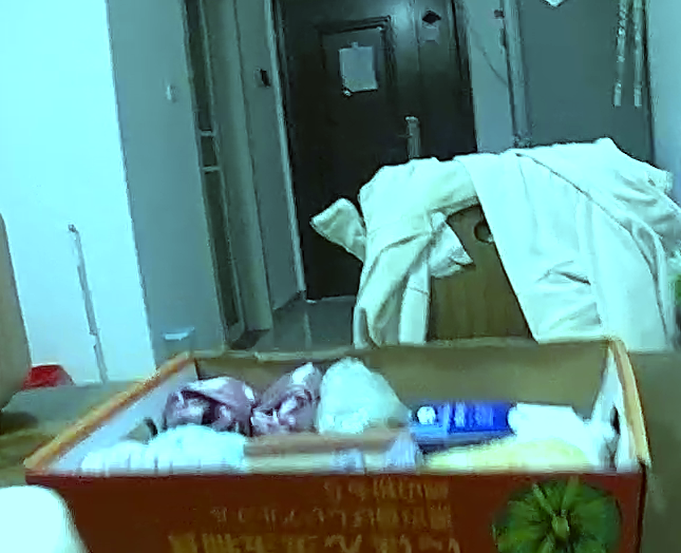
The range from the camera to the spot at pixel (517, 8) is 2.98 m.
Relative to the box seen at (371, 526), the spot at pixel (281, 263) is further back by 4.53 m.
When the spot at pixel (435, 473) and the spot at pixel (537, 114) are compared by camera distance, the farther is the spot at pixel (537, 114).
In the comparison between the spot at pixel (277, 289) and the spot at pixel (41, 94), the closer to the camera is the spot at pixel (41, 94).
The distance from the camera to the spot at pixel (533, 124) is 3.06 m.
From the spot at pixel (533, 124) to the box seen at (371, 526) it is 2.90 m.
